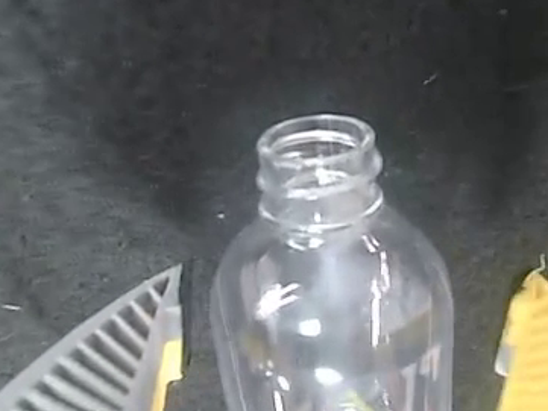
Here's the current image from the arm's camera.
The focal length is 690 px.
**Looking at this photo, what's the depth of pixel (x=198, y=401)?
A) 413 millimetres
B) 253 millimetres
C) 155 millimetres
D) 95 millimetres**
C)

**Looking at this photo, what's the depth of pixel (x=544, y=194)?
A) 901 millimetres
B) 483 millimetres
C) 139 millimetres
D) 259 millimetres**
C)

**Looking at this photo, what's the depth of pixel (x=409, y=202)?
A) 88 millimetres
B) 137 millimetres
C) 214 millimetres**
B)

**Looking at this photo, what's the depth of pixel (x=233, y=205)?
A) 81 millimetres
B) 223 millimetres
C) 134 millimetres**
C)

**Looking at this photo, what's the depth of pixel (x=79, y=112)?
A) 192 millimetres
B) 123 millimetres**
B)

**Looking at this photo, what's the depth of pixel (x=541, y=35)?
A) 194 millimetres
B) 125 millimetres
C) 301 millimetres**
B)

